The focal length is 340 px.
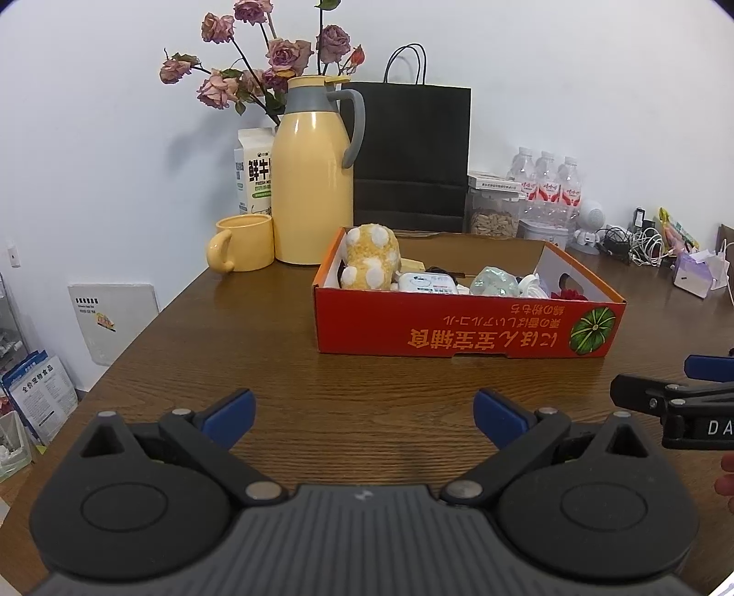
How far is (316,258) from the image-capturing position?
21.55 inches

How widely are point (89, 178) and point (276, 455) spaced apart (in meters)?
1.028

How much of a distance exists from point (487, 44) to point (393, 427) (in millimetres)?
806

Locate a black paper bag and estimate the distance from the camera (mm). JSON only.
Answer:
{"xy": [413, 156], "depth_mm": 614}

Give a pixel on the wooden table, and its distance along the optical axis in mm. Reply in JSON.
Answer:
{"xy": [285, 349], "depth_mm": 343}

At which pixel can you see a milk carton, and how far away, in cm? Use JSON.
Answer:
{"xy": [255, 174], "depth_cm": 56.6}

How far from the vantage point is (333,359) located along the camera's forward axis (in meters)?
0.328

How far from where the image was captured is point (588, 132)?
64.7 cm

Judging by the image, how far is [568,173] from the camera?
26.56 inches

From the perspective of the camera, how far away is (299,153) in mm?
479

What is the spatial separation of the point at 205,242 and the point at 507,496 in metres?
0.899

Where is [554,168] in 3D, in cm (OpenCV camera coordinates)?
(45.9, -33.3, 69.1)

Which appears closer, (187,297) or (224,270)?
(187,297)

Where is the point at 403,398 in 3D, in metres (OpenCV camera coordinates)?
(0.032, 0.077, 0.279)

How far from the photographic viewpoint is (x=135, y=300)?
0.884 metres

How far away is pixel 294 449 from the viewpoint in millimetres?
228

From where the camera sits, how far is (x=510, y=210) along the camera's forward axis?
0.629 meters

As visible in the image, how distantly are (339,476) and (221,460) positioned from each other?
0.160 m

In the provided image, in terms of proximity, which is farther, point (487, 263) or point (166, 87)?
point (166, 87)

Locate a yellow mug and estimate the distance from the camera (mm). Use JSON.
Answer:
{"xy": [241, 243], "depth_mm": 510}

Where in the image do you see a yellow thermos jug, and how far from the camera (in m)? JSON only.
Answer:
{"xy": [314, 184], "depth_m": 0.499}

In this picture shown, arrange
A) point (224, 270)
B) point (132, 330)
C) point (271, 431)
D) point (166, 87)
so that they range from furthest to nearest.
point (132, 330) > point (166, 87) > point (224, 270) > point (271, 431)
